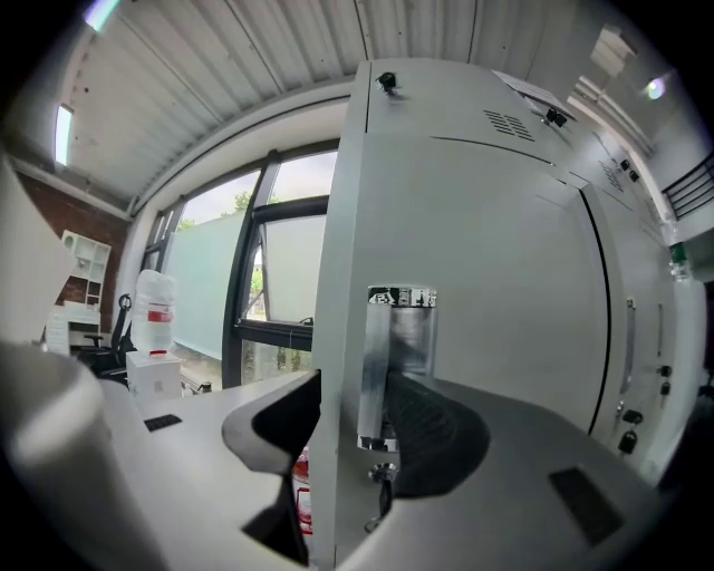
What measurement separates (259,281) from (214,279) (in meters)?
0.441

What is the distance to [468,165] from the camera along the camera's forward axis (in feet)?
0.419

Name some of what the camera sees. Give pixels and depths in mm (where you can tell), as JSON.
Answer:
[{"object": "locker door", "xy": [503, 279]}, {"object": "handle", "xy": [401, 346], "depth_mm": 101}]

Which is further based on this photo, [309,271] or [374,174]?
[309,271]

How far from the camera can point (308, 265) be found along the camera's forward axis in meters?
1.093

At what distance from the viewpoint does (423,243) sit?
0.384 feet

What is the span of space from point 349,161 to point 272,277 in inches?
45.86

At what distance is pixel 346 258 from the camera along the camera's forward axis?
0.426ft

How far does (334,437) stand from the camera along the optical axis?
0.104m

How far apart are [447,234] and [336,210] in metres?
0.096

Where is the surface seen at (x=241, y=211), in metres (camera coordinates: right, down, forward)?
(-0.988, -0.642, 1.207)

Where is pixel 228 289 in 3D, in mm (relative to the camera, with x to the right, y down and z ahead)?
(-877, 21, 985)

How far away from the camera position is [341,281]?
127mm

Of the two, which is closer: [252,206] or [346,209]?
[346,209]

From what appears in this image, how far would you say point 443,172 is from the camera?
123 mm

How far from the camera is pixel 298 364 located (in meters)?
1.034

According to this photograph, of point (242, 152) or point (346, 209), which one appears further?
point (242, 152)

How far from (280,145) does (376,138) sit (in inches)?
63.60
